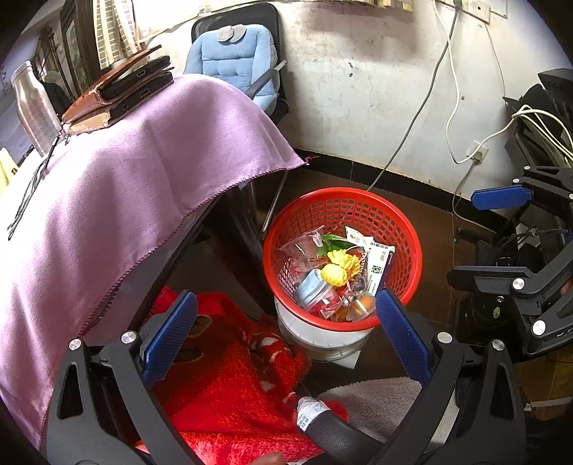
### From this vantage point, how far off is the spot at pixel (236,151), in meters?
0.179 meters

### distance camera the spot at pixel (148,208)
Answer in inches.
5.0 inches

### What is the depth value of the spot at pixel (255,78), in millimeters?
677 millimeters

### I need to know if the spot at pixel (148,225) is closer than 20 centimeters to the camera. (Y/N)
Y

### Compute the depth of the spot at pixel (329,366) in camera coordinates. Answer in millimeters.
564 millimeters

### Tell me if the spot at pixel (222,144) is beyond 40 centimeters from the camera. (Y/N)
N

